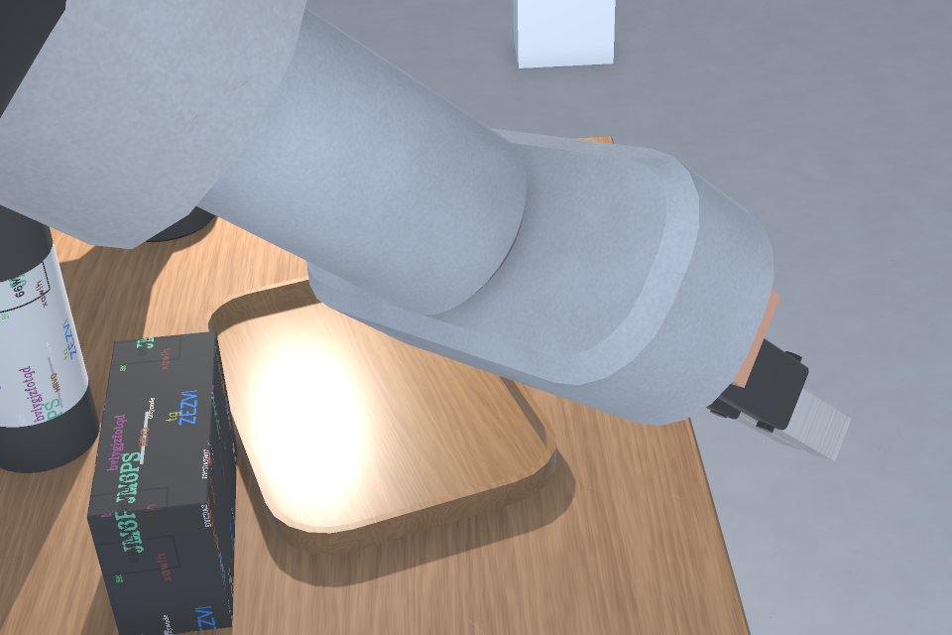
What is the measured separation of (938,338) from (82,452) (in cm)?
144.3

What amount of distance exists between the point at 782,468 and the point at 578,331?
1.574 metres

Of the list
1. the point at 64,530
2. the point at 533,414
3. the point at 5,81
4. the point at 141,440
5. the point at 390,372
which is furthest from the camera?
the point at 390,372

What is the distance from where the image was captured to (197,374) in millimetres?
808

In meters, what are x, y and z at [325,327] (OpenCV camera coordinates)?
(-0.113, 0.008, 1.007)

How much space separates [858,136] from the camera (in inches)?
98.62

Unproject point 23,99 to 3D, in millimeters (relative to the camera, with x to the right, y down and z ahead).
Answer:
(-66, -32, 195)

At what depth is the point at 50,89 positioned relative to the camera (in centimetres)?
19.5

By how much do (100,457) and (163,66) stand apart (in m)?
0.584

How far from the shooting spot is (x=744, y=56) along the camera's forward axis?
9.216ft

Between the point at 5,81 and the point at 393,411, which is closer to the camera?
the point at 5,81

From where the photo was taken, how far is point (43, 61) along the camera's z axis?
7.55 inches

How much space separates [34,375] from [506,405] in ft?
1.024

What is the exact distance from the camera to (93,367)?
3.219 ft

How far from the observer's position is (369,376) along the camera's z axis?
95.7 centimetres

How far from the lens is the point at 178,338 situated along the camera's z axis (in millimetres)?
839

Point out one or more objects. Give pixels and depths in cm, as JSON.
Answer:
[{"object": "box", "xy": [166, 487], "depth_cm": 72.7}]

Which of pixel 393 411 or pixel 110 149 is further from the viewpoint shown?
pixel 393 411
